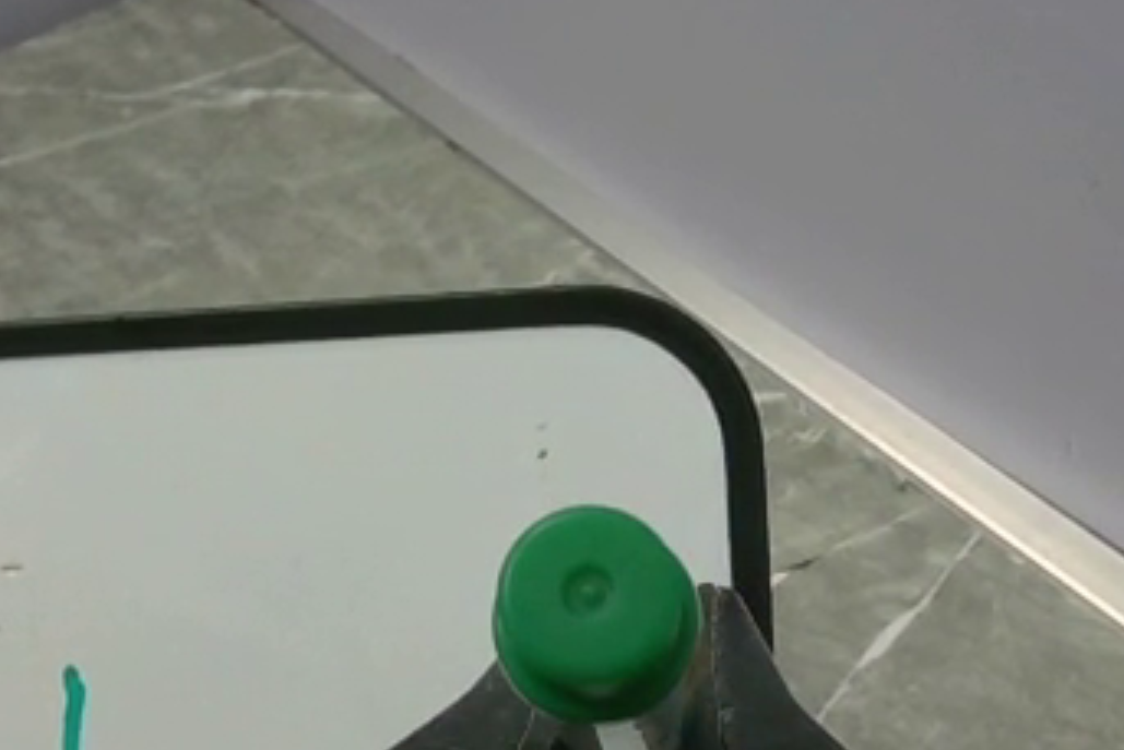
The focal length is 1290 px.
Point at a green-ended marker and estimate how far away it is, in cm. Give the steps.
Location: (594, 610)
Edges: (548, 712), (699, 620)
Apparent size = sqrt((699 - 548)**2 + (712 - 620)**2) = 177 px
True size ~ 1.3 cm
Depth = focal length * true size / apparent size = 1290 * 1.3 / 177 = 9.5 cm
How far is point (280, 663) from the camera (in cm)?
19.5
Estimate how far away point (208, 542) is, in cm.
19.7
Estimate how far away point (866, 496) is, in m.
0.41
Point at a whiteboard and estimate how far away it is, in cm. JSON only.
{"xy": [113, 502], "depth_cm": 19.8}
